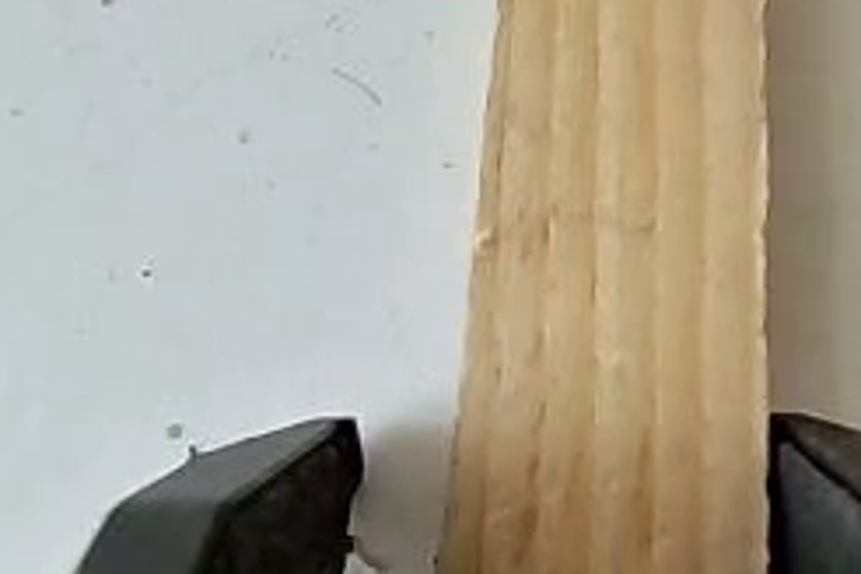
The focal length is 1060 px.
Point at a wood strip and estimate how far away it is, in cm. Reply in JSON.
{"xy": [607, 505], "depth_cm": 9.1}
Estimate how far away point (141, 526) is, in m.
0.07
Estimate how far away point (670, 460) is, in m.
0.09
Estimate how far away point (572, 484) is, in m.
0.09
